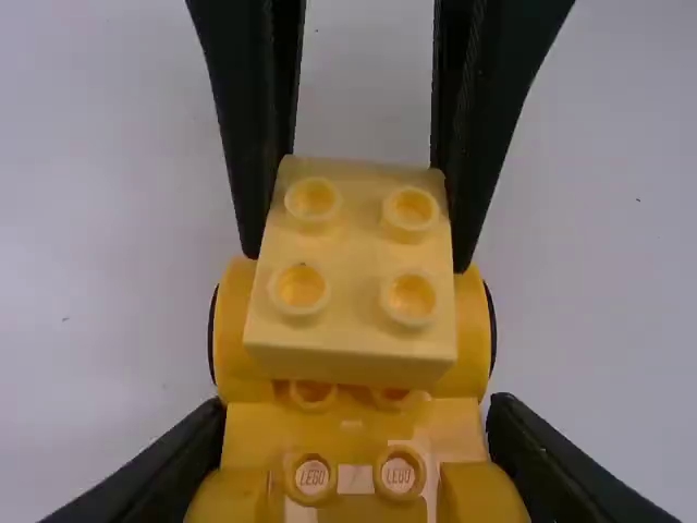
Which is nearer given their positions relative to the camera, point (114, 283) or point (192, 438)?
point (192, 438)

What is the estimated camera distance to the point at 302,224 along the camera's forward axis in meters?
0.074

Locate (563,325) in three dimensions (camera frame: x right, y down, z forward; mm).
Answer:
(57, 16, 117)

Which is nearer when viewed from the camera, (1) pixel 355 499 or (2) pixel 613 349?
(1) pixel 355 499

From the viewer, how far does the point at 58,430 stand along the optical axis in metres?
0.099

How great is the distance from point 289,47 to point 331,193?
0.125ft

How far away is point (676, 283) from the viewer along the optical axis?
125 millimetres

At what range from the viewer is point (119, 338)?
4.38 inches

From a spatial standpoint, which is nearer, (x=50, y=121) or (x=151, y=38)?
(x=50, y=121)

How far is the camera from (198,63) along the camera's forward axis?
6.92 inches

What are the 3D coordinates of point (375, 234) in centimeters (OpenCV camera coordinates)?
(0.3, -0.5, 7.5)

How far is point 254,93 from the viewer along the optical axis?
0.213 feet

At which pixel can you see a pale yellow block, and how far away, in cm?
[355, 246], 7.4 cm

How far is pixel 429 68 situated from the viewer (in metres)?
0.180

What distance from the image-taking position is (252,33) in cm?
6.1

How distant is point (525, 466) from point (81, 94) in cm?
19.3

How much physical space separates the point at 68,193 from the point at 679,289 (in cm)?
19.2
